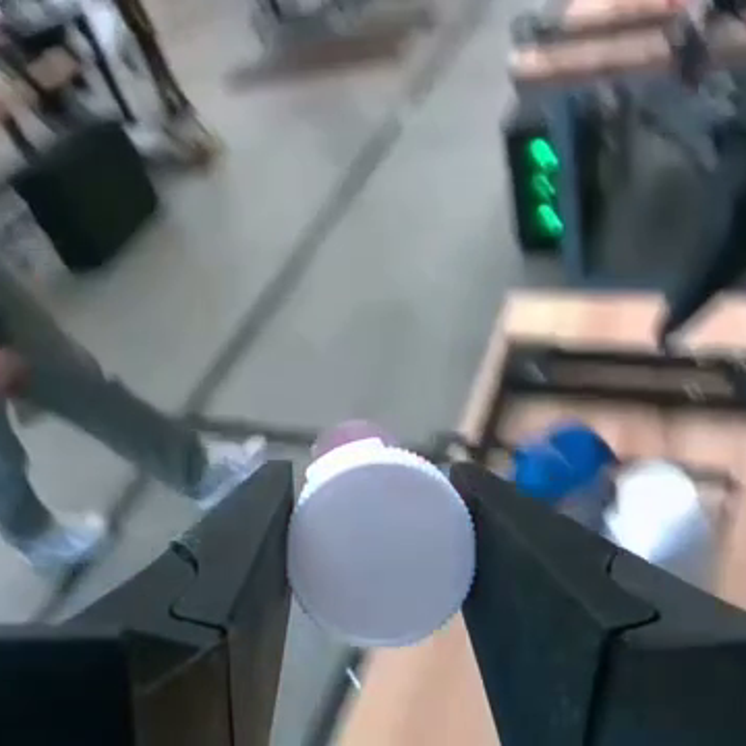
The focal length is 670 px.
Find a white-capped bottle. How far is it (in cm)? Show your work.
Location: (378, 543)
Endpoints: (347, 641), (415, 455)
Size in pixels = sqrt((415 - 347)**2 + (641 - 455)**2) = 198 px
True size ~ 2.7 cm
Depth = focal length * true size / size in pixels = 670 * 2.7 / 198 = 9.1 cm
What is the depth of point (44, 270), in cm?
360.2
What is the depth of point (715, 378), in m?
0.69
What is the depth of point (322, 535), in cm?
8.9
